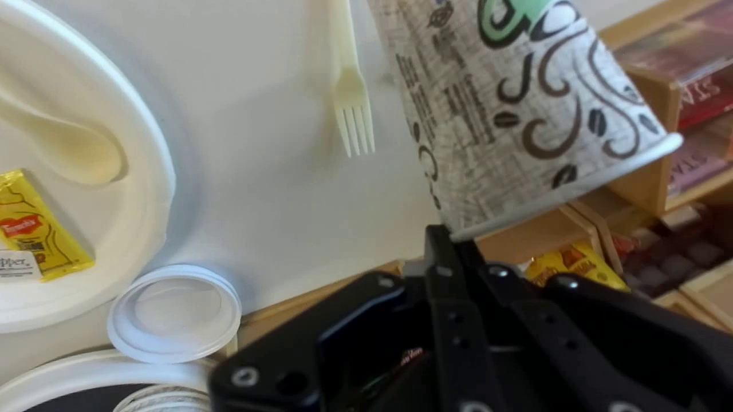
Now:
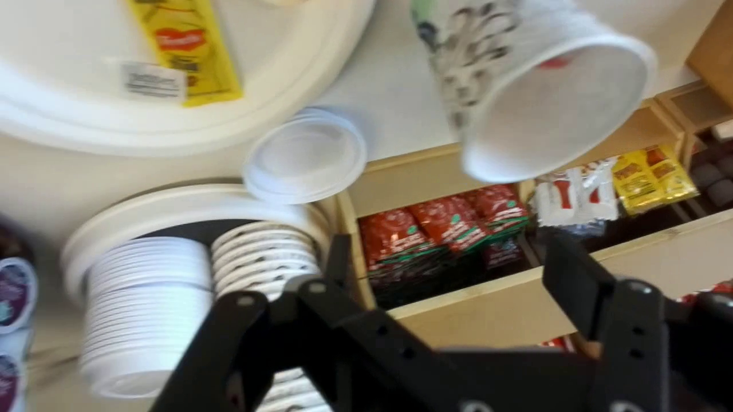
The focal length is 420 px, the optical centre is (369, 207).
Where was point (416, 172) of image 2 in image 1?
hidden
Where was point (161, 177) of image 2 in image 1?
[53, 350]
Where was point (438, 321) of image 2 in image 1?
out of view
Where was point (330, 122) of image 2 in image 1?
[191, 274]
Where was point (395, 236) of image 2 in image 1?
hidden
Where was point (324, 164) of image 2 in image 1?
[211, 317]
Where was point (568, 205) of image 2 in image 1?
hidden
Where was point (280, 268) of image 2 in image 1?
out of view
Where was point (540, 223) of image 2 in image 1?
hidden
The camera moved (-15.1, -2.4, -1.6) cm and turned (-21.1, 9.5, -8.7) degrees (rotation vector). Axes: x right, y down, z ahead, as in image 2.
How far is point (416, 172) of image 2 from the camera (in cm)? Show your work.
In image 1: hidden, so can't triangulate
Estimated depth ≈ 37.4 cm
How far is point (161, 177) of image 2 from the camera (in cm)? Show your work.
In image 1: (53, 350)
Lens distortion: small
Corrected for the turn = (53, 350) rotated by (21.1, -9.5, 8.7) degrees = (-66, 140)
Parallax in x = -66 - 161 = -227 px
Pixels from centre = -66 - 369 = -435 px
Depth = (focal length · move right - pixels from centre · move ahead) / parallax = (420 · (-15.1) - (-435) · (-1.6)) / (-227) = (-6342 - 696) / (-227) = -7038 / (-227) = 31.0 cm
